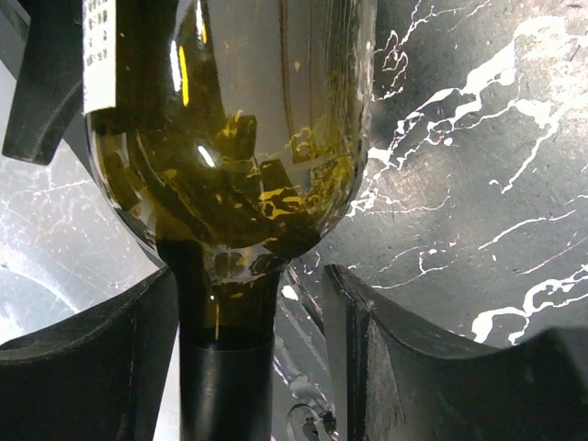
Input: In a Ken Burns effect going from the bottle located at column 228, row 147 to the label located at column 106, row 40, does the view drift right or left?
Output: left
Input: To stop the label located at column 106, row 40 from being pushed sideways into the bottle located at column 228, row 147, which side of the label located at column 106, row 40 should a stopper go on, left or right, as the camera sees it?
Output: right
